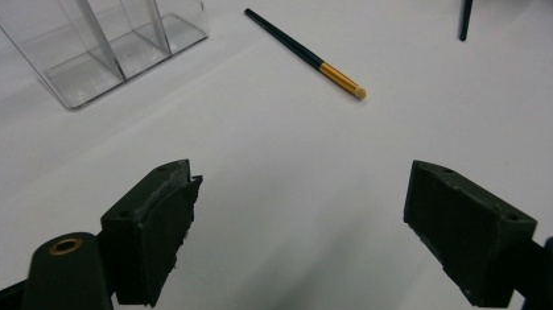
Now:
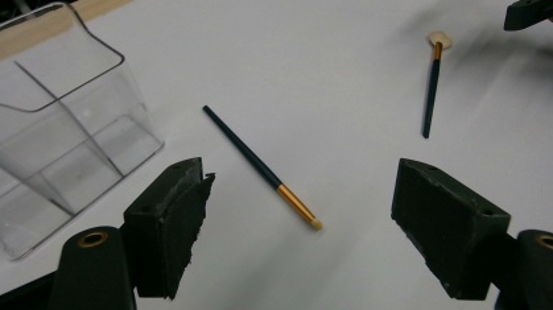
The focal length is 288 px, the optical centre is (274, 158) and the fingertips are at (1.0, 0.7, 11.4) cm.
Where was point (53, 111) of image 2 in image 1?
out of view
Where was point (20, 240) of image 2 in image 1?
[76, 94]
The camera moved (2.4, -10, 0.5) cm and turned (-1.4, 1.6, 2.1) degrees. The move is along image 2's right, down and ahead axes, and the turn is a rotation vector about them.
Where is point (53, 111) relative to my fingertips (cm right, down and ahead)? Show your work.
Match in image 1: out of view, so can't triangulate
Estimated depth ≈ 15.1 cm
Right of the camera ≈ -11.8 cm
Down from the camera ≈ -2.5 cm
Offset = (right, down, depth) − fingertips = (-11.8, -2.5, 15.1) − (1.0, 0.7, 11.4) = (-12.8, -3.2, 3.7) cm
Would the fingertips close on that exact spot? no
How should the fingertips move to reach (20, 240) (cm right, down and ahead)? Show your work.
Match in image 1: (76, 94)
Lens distortion: small
Corrected for the turn = (76, 94) rotated by (1.4, -1.6, -2.1) degrees = (60, 93)
Parallax in y = 93 − 240 = -147 px
Pixels from centre = 93 − 158 = -65 px
Depth = (focal length × move down − pixels from centre × move ahead) / parallax = (288 × (-10) − (-65) × 0.5) / (-147) = (-2880 − (-32.5)) / (-147) = -2847.5 / (-147) = 19.4 cm
Right of the camera ≈ -17.3 cm
Down from the camera ≈ 5.6 cm
Offset = (right, down, depth) − fingertips = (-17.3, 5.6, 19.4) − (1.0, 0.7, 11.4) = (-18.3, 4.9, 8.0) cm
Would the fingertips close on that exact spot? no
